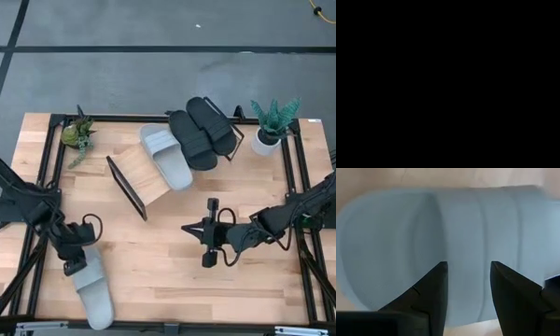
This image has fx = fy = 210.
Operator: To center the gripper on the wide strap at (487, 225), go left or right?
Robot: right
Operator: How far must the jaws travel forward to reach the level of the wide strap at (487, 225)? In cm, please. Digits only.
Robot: 2.1
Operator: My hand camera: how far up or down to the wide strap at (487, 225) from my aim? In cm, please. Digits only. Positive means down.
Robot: -1.8
